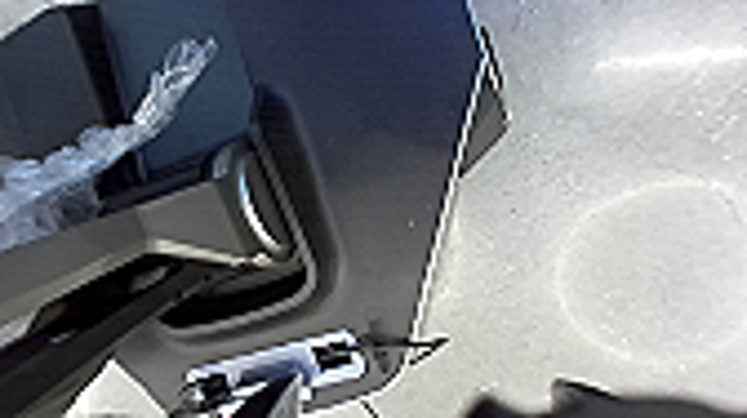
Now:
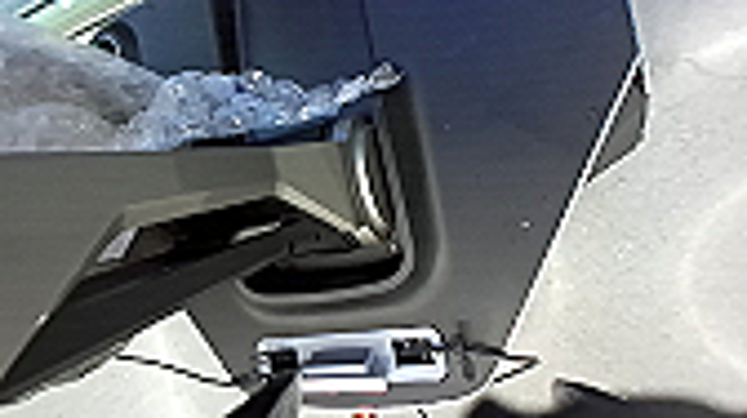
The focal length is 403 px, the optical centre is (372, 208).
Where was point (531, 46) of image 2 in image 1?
[391, 57]
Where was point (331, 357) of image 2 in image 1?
[258, 375]
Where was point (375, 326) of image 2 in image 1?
[294, 338]
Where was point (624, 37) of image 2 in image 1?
[470, 43]
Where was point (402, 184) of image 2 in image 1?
[294, 205]
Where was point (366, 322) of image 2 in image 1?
[285, 336]
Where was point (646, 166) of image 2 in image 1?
[529, 137]
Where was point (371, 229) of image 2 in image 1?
[267, 254]
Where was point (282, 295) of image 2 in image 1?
[200, 325]
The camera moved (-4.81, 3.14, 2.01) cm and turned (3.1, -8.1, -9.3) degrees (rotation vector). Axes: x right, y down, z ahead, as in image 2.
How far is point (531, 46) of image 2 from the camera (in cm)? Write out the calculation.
Same point in image 1: (391, 57)
Lens distortion: small
Corrected for the turn = (391, 57) rotated by (-3.1, 8.1, 9.3) degrees = (470, 88)
Disparity in x = 470 − 531 = -61 px
Pixels from centre = 470 − 372 = 98 px
Depth = (focal length × move right − pixels from centre × move ahead) ÷ disparity = (403 × (-4.81) − 98 × 2.01) ÷ (-61) = (-1938.43 − 196.98) ÷ (-61) = -2135.41 ÷ (-61) = 35.0 cm
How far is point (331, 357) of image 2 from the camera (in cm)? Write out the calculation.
Same point in image 1: (258, 375)
Lens distortion: small
Corrected for the turn = (258, 375) rotated by (-3.1, 8.1, 9.3) degrees = (289, 379)
Disparity in x = 289 − 331 = -42 px
Pixels from centre = 289 − 372 = -83 px
Depth = (focal length × move right − pixels from centre × move ahead) ÷ disparity = (403 × (-4.81) − (-83) × 2.01) ÷ (-42) = (-1938.43 − (-166.83)) ÷ (-42) = -1771.6 ÷ (-42) = 42.2 cm
